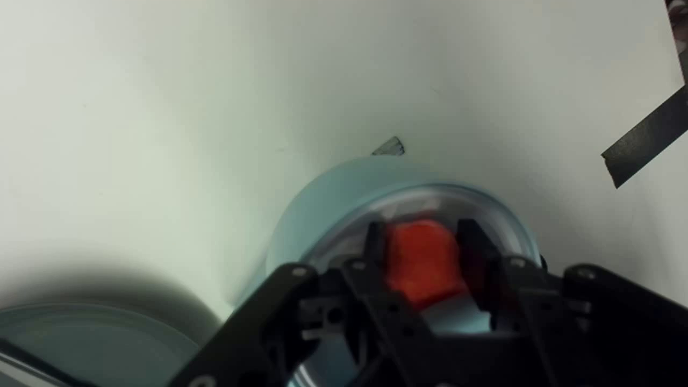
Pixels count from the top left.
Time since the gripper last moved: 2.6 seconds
<question>Quick check: how far is the point located at 424,263 from point 131,168?</question>
<answer>~24.1 centimetres</answer>
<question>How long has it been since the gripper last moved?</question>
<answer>It has been 2.6 seconds since the gripper last moved.</answer>
<question>Is the distance from the camera to point 131,168 smaller than the distance from the camera to the point located at 424,263?</question>
<answer>no</answer>
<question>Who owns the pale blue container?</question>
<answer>The photo can't show who owns it, so I can't tell.</answer>
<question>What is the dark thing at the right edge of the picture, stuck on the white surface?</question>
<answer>A strip of dark tape</answer>
<question>Quick check: how far is point 336,92 from point 577,324?</question>
<answer>~25.8 centimetres</answer>
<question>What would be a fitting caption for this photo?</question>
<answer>Black gripper over a light blue container</answer>
<question>Report the depth value at point 577,324.</question>
<answer>~9.1 centimetres</answer>
